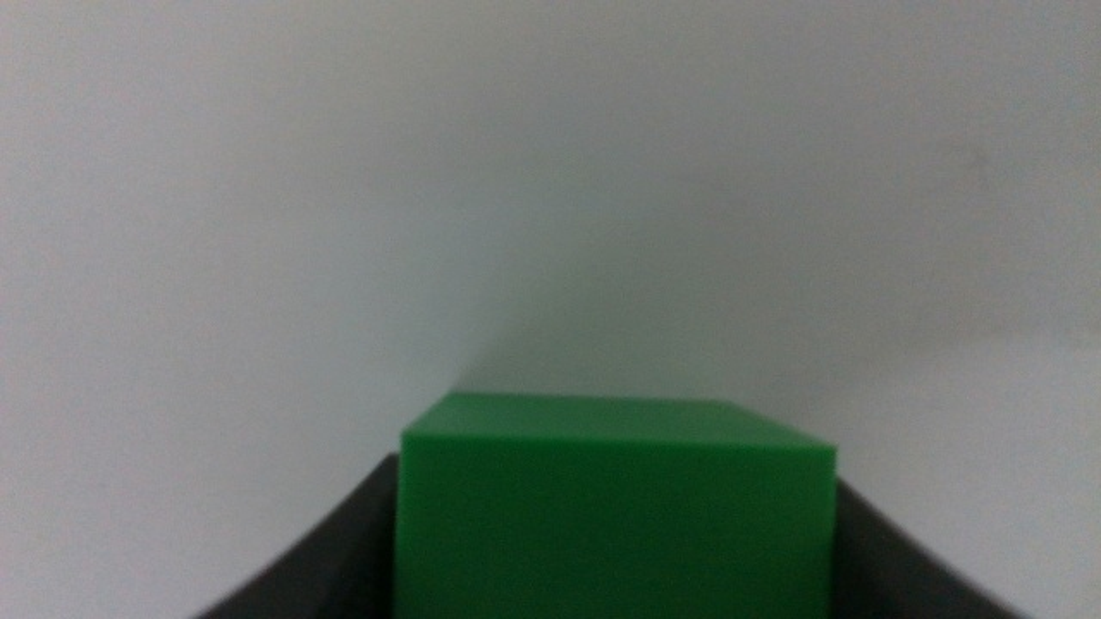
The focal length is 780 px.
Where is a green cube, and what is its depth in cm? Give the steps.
Location: (594, 506)
Opposite edges: (398, 506), (833, 506)
Size in the image = 833 - 398 = 435 px
Actual size ≈ 5.2 cm
Depth = focal length × actual size / size in the image = 780 × 5.2 / 435 = 9.3 cm
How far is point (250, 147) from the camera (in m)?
0.138
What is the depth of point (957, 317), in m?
0.144
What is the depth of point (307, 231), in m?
0.138
